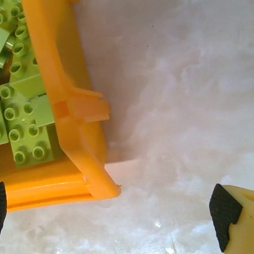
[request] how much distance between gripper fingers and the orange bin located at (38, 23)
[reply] 8.3 centimetres
